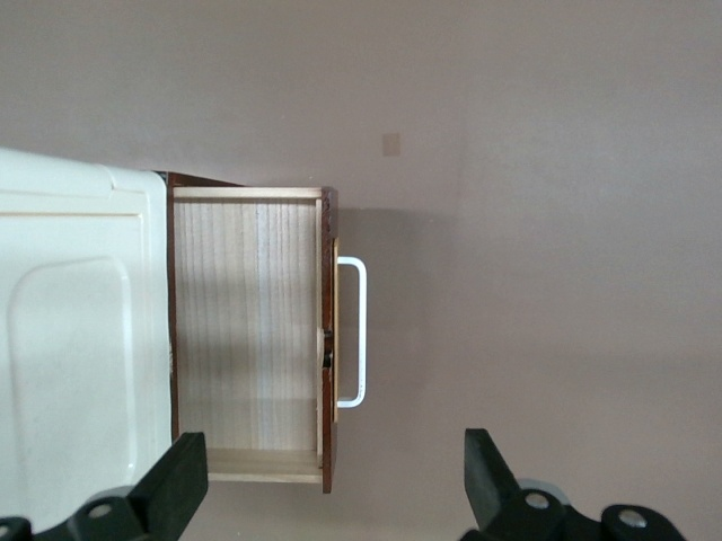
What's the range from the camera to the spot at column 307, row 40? roughly 0.567 meters
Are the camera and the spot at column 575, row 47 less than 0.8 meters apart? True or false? true
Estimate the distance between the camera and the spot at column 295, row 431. roughly 0.513 meters
